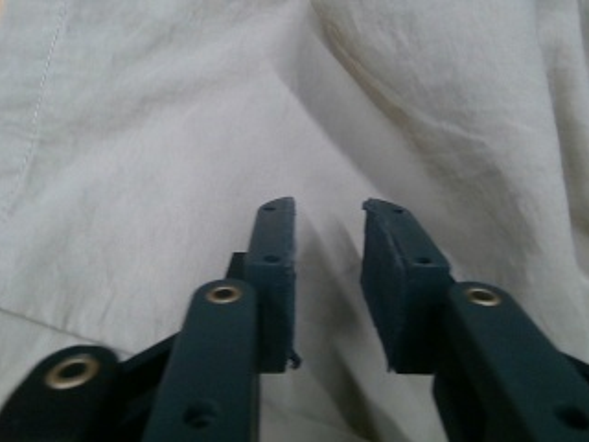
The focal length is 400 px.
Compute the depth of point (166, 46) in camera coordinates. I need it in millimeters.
189 mm.
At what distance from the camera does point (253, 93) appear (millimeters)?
180 mm.
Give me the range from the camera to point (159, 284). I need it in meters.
0.159 m.
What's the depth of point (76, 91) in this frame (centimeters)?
18.6 cm.
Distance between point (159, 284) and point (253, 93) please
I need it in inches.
3.6 in.
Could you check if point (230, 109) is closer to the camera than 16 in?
Yes.
